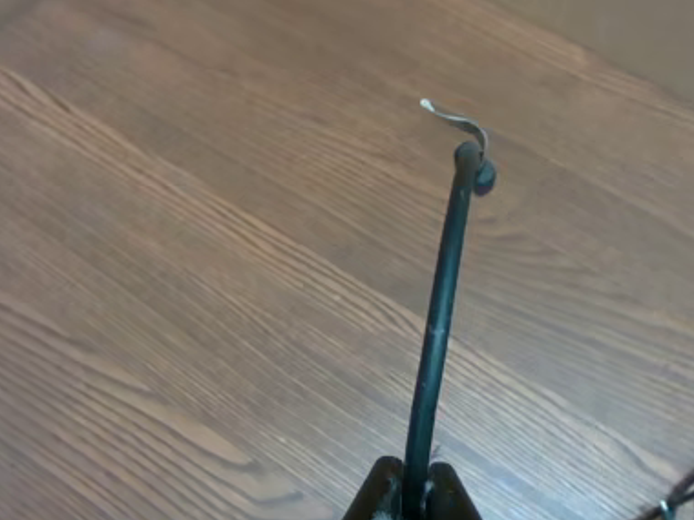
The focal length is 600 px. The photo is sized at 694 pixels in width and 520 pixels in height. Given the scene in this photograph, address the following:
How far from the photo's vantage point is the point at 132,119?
1.886ft

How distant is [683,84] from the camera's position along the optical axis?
588 mm

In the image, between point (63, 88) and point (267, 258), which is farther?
point (63, 88)

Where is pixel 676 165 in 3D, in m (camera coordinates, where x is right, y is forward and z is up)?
(0.329, 0.559, 0.096)

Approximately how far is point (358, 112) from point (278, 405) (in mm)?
293

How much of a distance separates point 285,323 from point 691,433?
333 mm

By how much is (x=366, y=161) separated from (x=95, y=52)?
28.8cm

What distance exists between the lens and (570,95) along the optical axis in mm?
600

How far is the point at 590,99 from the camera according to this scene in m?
0.598

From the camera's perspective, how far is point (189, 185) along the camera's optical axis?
1.775 feet

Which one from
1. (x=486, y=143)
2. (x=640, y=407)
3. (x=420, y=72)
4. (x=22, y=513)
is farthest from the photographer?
(x=420, y=72)

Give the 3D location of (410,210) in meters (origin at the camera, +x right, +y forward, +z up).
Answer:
(0.057, 0.529, 0.044)

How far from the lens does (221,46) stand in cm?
62.2

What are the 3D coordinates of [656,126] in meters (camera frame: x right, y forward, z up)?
(0.320, 0.582, 0.139)

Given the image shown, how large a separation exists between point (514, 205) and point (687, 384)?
8.40 inches

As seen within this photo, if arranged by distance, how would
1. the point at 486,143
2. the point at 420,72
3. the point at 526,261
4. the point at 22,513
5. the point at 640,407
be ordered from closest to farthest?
the point at 22,513 < the point at 640,407 < the point at 526,261 < the point at 486,143 < the point at 420,72

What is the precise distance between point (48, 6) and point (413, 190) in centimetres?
41.8

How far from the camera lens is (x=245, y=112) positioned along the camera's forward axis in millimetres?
581

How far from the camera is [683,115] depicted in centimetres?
59.1

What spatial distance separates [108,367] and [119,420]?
42 mm

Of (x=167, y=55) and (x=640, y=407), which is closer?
(x=640, y=407)

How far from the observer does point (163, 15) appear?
64.1cm

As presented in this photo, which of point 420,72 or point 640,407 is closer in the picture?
point 640,407
